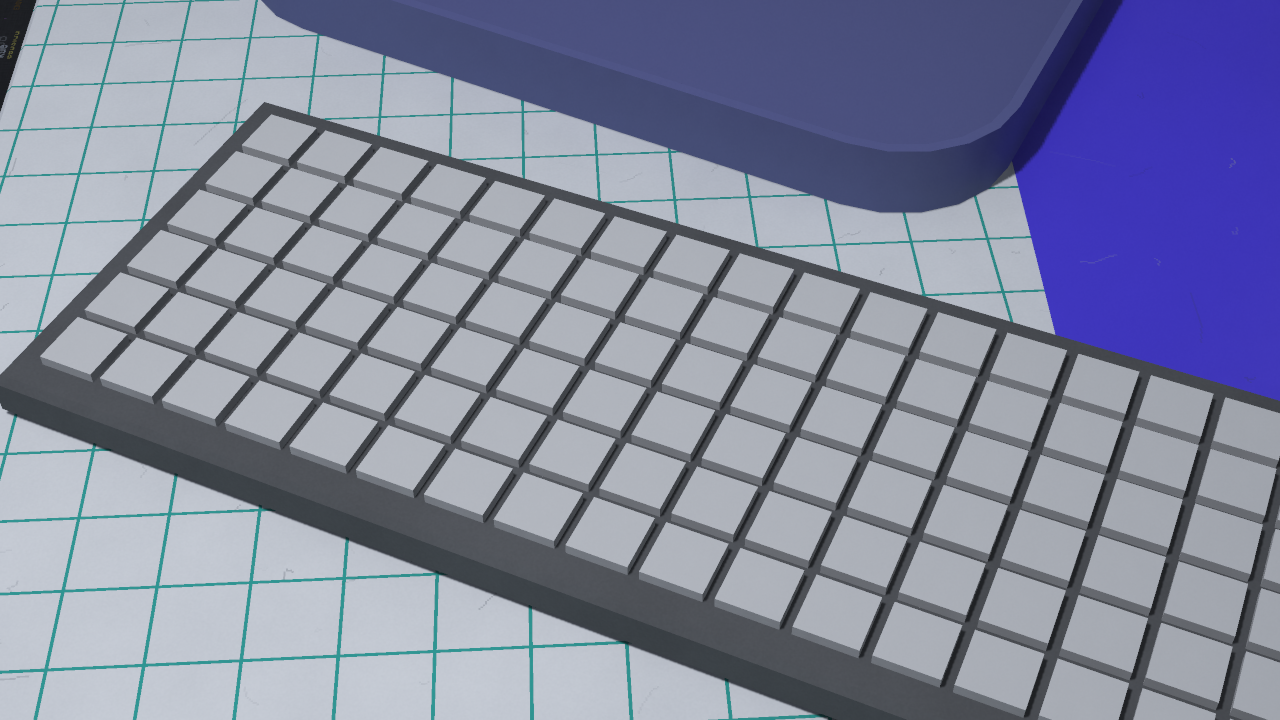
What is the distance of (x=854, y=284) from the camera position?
1.544 ft

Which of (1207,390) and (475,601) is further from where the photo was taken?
(1207,390)

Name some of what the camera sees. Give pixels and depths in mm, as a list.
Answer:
- keyboard (685,438): 428 mm

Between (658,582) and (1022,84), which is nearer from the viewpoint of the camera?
(658,582)

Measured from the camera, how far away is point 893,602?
0.40 meters

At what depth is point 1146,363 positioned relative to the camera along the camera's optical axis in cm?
45.0

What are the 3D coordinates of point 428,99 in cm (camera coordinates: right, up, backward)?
(-6.8, 8.4, -55.1)

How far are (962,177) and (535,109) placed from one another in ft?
0.45

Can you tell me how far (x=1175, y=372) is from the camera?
447 mm

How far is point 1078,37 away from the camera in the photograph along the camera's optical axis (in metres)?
0.57

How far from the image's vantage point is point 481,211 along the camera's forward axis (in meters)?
0.49

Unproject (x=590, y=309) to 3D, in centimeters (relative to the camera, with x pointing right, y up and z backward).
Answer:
(-1.3, 1.4, -46.2)

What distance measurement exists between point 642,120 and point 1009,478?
0.18m

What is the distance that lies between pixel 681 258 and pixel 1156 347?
0.13m

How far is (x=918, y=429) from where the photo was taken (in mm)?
430

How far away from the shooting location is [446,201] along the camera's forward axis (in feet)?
1.61

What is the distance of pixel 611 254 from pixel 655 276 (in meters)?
0.01

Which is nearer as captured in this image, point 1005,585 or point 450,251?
point 1005,585
